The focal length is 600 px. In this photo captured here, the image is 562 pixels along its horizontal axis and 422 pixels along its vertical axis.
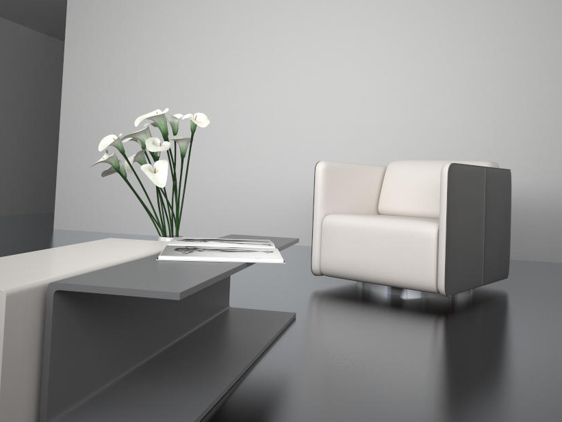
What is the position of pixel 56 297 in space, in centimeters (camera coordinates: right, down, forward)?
(-48, 18, 132)

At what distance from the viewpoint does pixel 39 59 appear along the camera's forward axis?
746 centimetres

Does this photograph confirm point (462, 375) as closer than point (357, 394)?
No

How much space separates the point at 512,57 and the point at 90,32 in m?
3.77

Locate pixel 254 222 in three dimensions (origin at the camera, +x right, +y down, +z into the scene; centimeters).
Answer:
(-22, 9, 524)

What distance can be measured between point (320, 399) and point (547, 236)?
3.65m

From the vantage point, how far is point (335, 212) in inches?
129

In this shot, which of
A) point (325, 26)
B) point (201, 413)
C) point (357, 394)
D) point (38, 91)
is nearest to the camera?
point (201, 413)

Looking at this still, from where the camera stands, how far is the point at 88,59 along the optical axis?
5.59 m

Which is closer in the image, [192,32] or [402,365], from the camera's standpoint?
[402,365]

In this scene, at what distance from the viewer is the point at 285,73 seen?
5.12 metres

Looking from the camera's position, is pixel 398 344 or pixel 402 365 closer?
pixel 402 365

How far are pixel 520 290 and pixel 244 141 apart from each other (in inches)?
107

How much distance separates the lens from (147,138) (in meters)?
2.30

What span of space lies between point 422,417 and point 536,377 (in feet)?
1.74

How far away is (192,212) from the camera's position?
17.7 ft

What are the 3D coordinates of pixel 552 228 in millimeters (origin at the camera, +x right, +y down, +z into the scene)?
(2088, 133, 4636)

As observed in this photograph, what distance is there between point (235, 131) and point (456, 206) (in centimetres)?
282

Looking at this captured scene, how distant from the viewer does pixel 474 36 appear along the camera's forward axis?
15.4 ft

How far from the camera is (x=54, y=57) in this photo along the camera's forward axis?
7737 mm

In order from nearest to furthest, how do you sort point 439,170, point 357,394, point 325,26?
point 357,394
point 439,170
point 325,26

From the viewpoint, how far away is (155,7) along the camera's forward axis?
5402mm

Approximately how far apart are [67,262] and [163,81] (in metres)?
4.07
